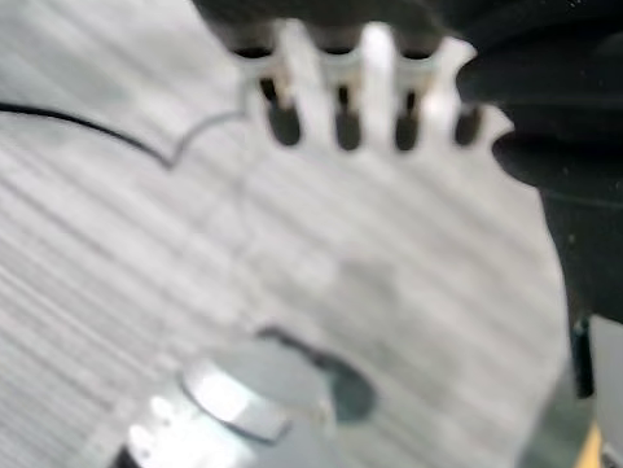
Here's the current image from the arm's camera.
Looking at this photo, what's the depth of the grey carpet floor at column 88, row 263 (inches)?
20.4 in
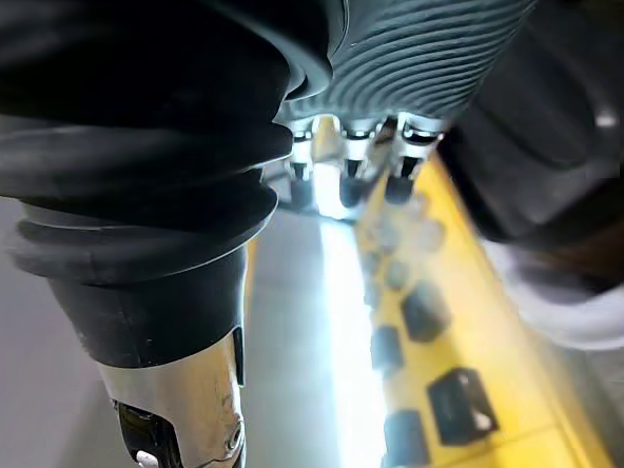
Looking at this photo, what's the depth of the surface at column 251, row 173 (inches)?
2.7 in
